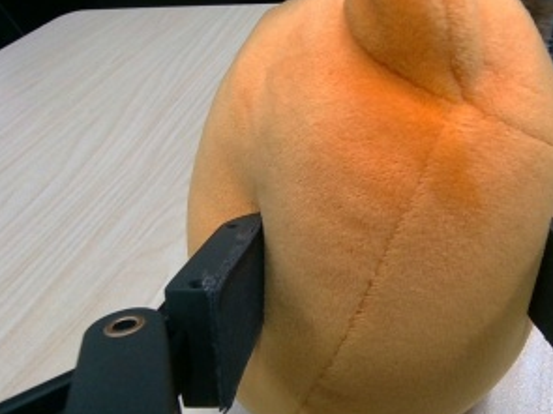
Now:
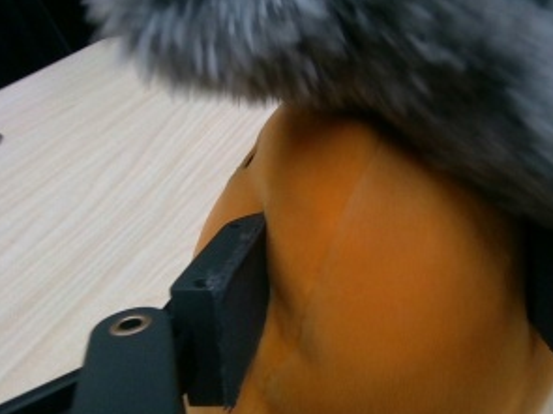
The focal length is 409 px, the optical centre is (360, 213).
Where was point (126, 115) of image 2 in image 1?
[97, 84]
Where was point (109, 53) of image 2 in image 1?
[70, 29]
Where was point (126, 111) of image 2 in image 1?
[96, 80]
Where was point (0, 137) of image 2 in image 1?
out of view
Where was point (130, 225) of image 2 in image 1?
[115, 186]
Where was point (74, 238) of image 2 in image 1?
[58, 205]
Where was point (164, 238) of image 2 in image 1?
[152, 195]
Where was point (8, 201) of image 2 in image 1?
out of view
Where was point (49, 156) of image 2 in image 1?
[21, 131]
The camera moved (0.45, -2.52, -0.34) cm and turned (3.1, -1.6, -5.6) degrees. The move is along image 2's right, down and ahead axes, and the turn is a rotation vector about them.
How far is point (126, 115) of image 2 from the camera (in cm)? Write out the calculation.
Match in image 1: (97, 84)
Lens distortion: small
Without the rotation = (97, 84) rotated by (-3.1, 1.6, 5.6) degrees = (129, 86)
Parallax in y = 86 - 115 = -29 px
Pixels from centre = 86 - 213 = -127 px
Depth = (focal length · move down - pixels from centre · move ahead) / parallax = (409 · (-2.52) - (-127) · (-0.34)) / (-29) = (-1030.68 - 43.18) / (-29) = -1073.86 / (-29) = 37.0 cm
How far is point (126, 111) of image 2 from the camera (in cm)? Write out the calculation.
Match in image 1: (96, 80)
Lens distortion: small
Without the rotation = (96, 80) rotated by (-3.1, 1.6, 5.6) degrees = (129, 82)
Parallax in y = 82 - 111 = -29 px
Pixels from centre = 82 - 213 = -131 px
Depth = (focal length · move down - pixels from centre · move ahead) / parallax = (409 · (-2.52) - (-131) · (-0.34)) / (-29) = (-1030.68 - 44.54) / (-29) = -1075.22 / (-29) = 37.1 cm
